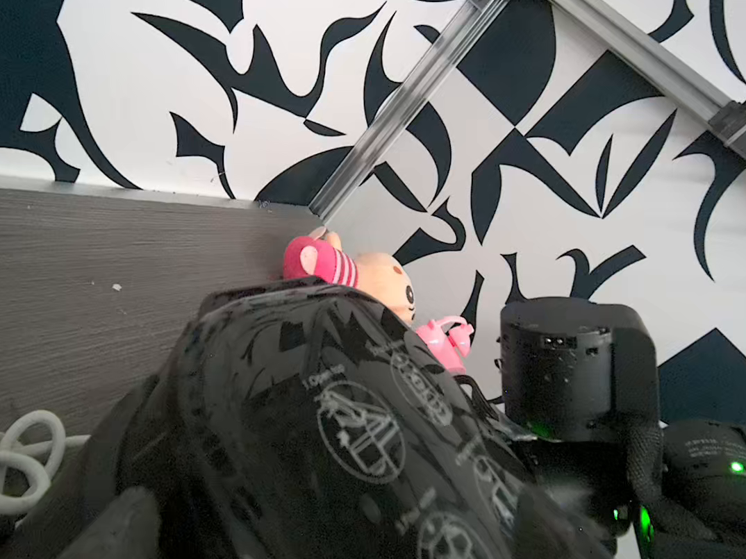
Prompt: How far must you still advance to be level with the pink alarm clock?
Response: 358 millimetres

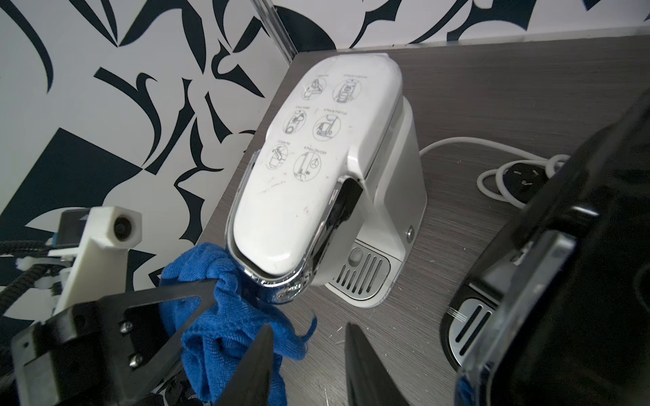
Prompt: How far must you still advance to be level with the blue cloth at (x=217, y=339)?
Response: 36 millimetres

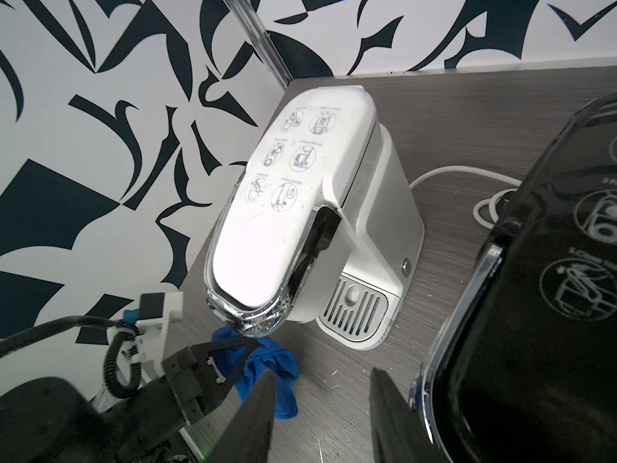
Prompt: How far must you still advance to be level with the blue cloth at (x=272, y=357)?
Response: 164 millimetres

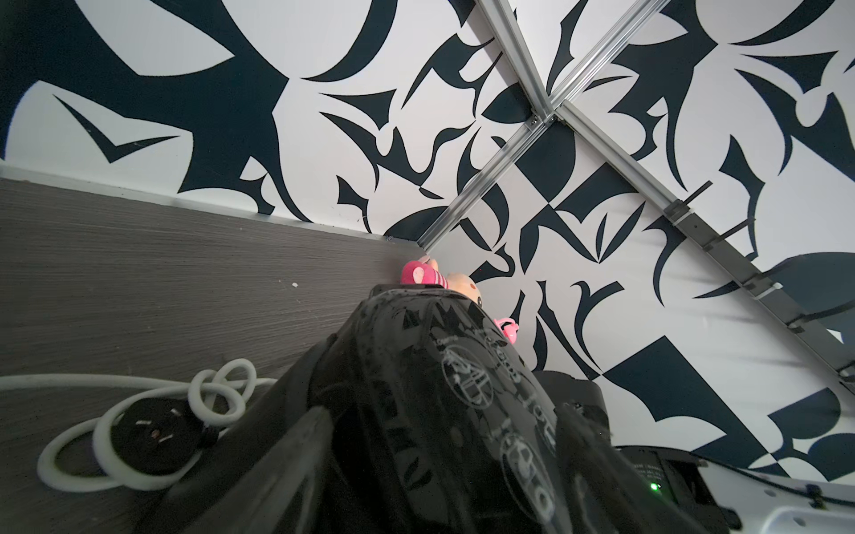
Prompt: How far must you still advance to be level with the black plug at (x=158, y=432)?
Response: 68 millimetres

